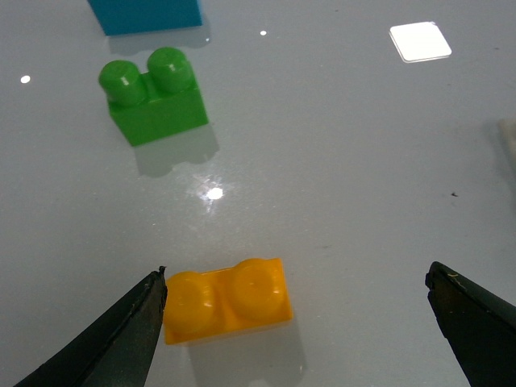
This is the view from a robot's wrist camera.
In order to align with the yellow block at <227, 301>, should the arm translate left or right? Left.
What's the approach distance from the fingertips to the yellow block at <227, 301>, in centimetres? 2.7 cm.
